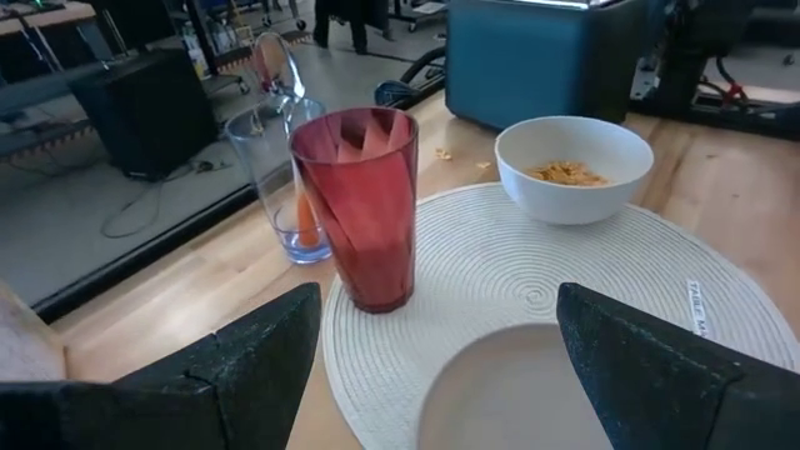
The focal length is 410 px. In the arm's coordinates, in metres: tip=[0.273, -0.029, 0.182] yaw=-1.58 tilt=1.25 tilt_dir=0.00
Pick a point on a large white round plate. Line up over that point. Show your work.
Large white round plate: at (525, 269)
Where the gripper would land: below the image
Gap right in the image ≈ 0.096 m
Gap up in the image ≈ 0.197 m
Image right, in the arm's axes = (cos(yaw), sin(yaw)) = (cos(-1.58), sin(-1.58)) = (-0.009, -1.000)
Image up, in the arm's axes = (-sin(yaw), cos(yaw)) = (1.000, -0.009)
Move = gap right · image right + gap up · image up = 0.096 · (-0.009, -1.000) + 0.197 · (1.000, -0.009) = (0.196, -0.098) m
New position = tip + move = (0.273, -0.029) + (0.196, -0.098) = (0.469, -0.127) m
Length of the move = √(0.196² + (-0.098)²) = 0.219 m
Lined up before moving (within 0.02 m)? 0.219 ≥ 0.02, so no
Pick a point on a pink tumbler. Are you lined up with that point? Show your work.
Pink tumbler: at (363, 206)
Where the gripper would land: below the image
Gap right in the image ≈ -0.040 m
Gap up in the image ≈ 0.147 m
Image right, in the arm's axes = (cos(yaw), sin(yaw)) = (cos(-1.58), sin(-1.58)) = (-0.009, -1.000)
Image up, in the arm's axes = (-sin(yaw), cos(yaw)) = (1.000, -0.009)
Move = gap right · image right + gap up · image up = -0.040 · (-0.009, -1.000) + 0.147 · (1.000, -0.009) = (0.147, 0.039) m
New position = tip + move = (0.273, -0.029) + (0.147, 0.039) = (0.420, 0.010) m
Length of the move = √(0.147² + 0.039²) = 0.152 m
Lined up (within 0.02 m)? 0.152 ≥ 0.02, so no
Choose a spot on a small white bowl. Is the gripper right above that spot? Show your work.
Small white bowl: at (574, 165)
Where the gripper would land: below the image
Gap right in the image ≈ 0.179 m
Gap up in the image ≈ 0.333 m
Image right, in the arm's axes = (cos(yaw), sin(yaw)) = (cos(-1.58), sin(-1.58)) = (-0.009, -1.000)
Image up, in the arm's axes = (-sin(yaw), cos(yaw)) = (1.000, -0.009)
Move = gap right · image right + gap up · image up = 0.179 · (-0.009, -1.000) + 0.333 · (1.000, -0.009) = (0.331, -0.182) m
New position = tip + move = (0.273, -0.029) + (0.331, -0.182) = (0.604, -0.211) m
Length of the move = √(0.331² + (-0.182)²) = 0.378 m
Lined up (within 0.02 m)? 0.378 ≥ 0.02, so no
